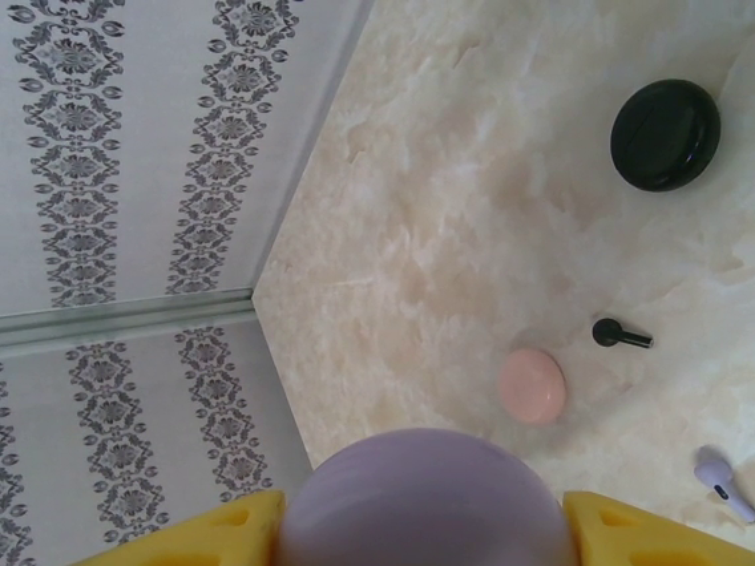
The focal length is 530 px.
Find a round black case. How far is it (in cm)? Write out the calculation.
Position in the image: (665, 133)
Edges: (629, 98), (702, 172)
Size in pixels = sqrt((702 - 629)**2 + (172 - 98)**2) = 104 px
Physical size ~ 4.8 cm
Distance = focal length * physical size / size in pixels = 530 * 4.8 / 104 = 24.5 cm
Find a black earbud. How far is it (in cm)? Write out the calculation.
Position in the image: (620, 334)
Edges: (592, 331), (642, 334)
Size in pixels = sqrt((642 - 592)**2 + (334 - 331)**2) = 50 px
Physical size ~ 2.6 cm
Distance = focal length * physical size / size in pixels = 530 * 2.6 / 50 = 27.6 cm
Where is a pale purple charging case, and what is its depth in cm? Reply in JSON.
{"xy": [426, 545], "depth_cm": 7.2}
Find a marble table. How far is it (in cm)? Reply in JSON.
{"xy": [436, 199], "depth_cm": 39.6}
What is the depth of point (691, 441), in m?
0.265
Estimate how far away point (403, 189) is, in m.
0.426
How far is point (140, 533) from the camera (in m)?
0.618
